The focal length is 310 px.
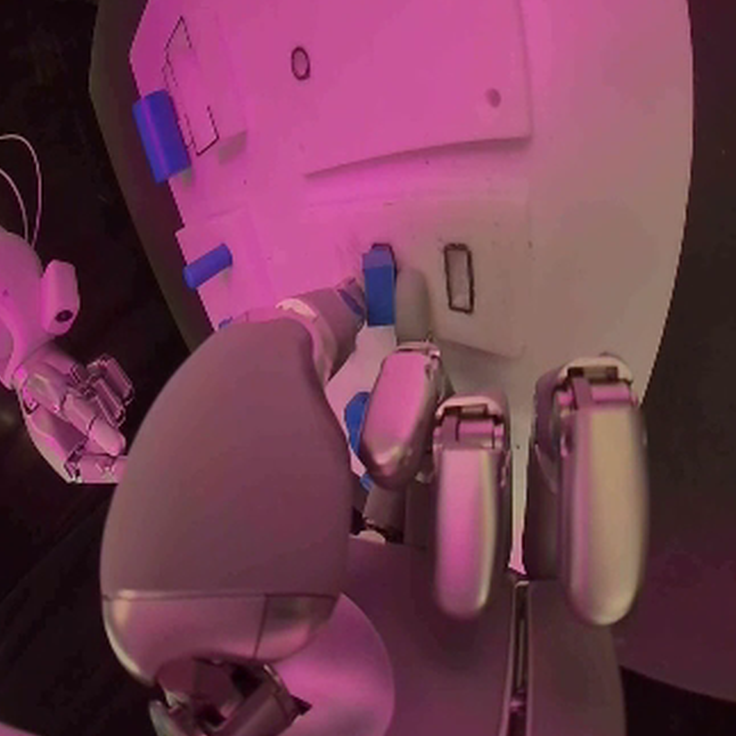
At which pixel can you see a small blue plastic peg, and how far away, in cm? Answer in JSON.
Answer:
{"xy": [381, 285], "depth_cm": 12.8}

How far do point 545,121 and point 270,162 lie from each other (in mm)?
141

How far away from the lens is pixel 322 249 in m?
0.161

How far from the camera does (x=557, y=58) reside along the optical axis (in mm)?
62

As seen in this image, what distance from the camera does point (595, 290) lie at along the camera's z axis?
0.090m

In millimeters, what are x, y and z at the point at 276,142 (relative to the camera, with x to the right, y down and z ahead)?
(-48, -97, 145)

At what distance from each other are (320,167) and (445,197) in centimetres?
6.1

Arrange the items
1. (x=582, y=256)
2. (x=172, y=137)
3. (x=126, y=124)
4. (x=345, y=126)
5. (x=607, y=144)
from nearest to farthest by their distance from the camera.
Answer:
(x=607, y=144), (x=582, y=256), (x=345, y=126), (x=172, y=137), (x=126, y=124)

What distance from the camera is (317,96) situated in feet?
0.363

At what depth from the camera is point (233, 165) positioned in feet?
0.583

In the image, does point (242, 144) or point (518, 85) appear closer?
point (518, 85)

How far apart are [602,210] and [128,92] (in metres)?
0.419

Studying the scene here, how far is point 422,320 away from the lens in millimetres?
127

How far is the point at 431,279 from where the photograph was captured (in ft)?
0.410

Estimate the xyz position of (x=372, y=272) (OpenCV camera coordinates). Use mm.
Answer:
(2, -31, 125)

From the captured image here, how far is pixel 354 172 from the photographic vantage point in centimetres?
12.9

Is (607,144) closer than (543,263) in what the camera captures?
Yes

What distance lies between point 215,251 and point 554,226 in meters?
0.214
